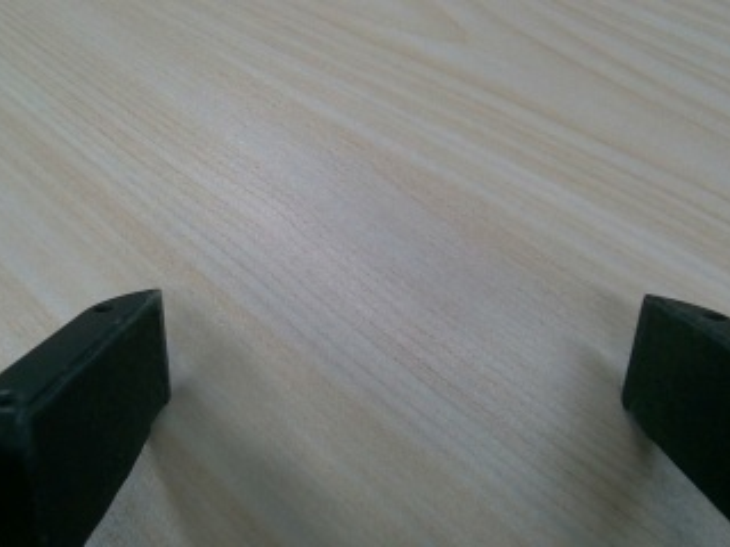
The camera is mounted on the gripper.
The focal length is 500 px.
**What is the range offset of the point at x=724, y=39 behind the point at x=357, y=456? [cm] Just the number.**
5.8

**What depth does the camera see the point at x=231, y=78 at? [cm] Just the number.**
13.9

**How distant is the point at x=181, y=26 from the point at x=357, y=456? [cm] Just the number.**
13.6

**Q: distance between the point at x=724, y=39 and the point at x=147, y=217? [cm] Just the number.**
17.4

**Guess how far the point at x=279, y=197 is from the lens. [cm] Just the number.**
12.1

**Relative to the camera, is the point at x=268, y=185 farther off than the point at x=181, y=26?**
nope

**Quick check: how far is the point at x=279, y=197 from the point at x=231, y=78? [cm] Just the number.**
4.4

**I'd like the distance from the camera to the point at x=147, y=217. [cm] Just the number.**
11.7

